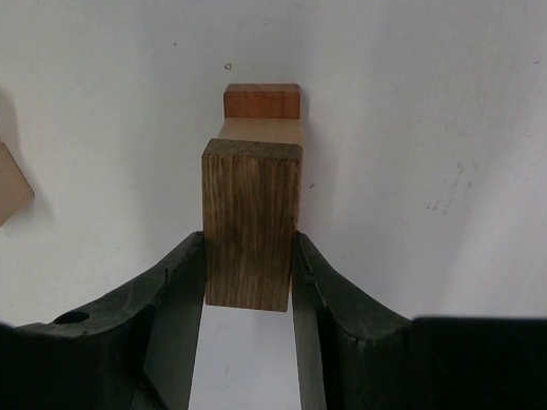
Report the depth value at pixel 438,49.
About 0.160 m
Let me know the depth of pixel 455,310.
About 0.226 m
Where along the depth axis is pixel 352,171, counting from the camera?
About 0.187 m
